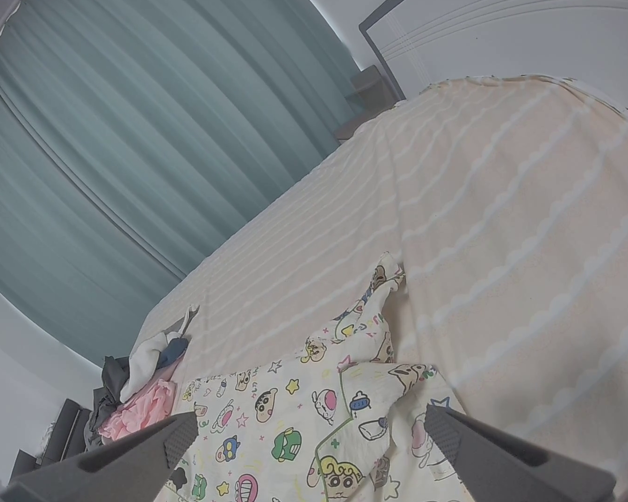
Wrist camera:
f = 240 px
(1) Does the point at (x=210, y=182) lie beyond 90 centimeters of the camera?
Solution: yes
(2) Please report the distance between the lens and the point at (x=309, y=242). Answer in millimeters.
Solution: roughly 636 millimeters
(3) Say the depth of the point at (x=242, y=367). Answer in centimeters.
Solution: roughly 42.2 centimeters
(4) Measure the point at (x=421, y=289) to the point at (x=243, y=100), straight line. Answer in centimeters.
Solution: roughly 140.4 centimeters
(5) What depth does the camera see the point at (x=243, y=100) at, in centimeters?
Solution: roughly 124.8 centimeters
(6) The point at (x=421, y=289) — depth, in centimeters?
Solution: roughly 31.2 centimeters
